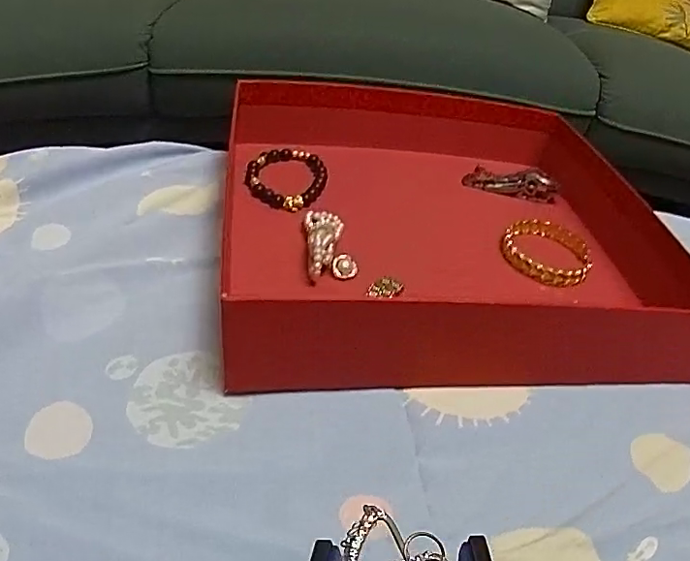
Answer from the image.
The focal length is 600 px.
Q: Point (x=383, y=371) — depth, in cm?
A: about 24.1 centimetres
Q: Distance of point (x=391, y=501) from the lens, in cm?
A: about 20.5 centimetres
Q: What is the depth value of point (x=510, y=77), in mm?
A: about 881 millimetres
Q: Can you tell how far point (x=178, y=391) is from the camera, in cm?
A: about 23.8 centimetres
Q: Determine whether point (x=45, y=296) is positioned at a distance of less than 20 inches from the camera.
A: yes
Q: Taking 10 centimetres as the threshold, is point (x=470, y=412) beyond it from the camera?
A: yes
